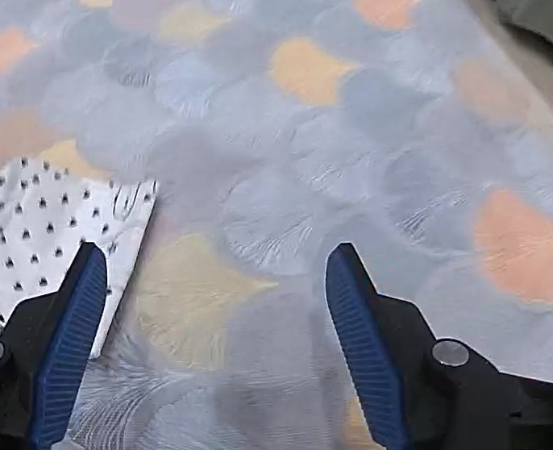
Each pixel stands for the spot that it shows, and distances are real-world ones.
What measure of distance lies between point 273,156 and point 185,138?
4.5 cm

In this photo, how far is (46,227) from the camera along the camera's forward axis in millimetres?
188

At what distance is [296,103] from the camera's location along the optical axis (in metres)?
0.247

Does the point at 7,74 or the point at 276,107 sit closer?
the point at 276,107

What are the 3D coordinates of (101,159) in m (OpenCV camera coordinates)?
(-0.084, -0.030, 0.228)

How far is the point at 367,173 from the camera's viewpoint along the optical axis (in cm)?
21.6

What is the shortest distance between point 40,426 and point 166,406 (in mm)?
92

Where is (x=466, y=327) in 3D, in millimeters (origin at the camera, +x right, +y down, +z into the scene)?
(68, 39, 168)

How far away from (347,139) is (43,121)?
163 millimetres

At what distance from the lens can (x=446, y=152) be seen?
221 millimetres

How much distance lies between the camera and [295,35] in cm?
28.5

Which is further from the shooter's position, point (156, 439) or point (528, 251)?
point (528, 251)

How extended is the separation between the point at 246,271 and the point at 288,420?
2.38 inches

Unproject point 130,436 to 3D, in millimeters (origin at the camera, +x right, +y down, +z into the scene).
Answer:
(-45, 72, 149)

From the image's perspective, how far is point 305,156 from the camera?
0.224 metres

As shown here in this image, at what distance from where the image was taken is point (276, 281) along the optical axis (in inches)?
7.29

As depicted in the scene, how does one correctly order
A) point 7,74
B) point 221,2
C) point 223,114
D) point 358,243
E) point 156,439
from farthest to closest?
1. point 221,2
2. point 7,74
3. point 223,114
4. point 358,243
5. point 156,439

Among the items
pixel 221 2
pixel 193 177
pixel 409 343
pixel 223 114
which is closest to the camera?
pixel 409 343

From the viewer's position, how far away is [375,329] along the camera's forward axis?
9.4 cm

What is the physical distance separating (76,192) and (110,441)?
109mm

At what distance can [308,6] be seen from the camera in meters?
0.303

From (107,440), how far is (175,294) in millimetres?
61

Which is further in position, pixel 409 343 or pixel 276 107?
pixel 276 107
